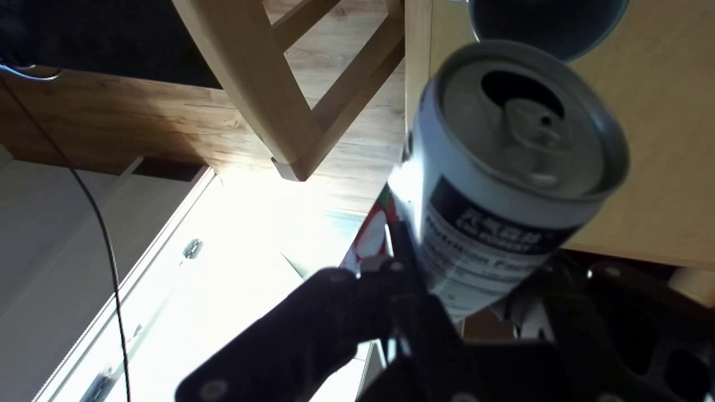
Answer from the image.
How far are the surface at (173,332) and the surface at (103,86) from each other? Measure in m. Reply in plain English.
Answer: The surface at (103,86) lies at a distance from the surface at (173,332) of about 1.21 metres.
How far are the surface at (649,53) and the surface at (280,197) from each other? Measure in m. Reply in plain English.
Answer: The surface at (280,197) lies at a distance from the surface at (649,53) of about 1.93 metres.
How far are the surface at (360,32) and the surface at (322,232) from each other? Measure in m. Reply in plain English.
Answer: The surface at (322,232) lies at a distance from the surface at (360,32) of about 1.20 metres.
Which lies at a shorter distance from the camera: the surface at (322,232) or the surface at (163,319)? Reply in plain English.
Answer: In the depth comparison of the surface at (322,232) and the surface at (163,319), the closer one is the surface at (163,319).
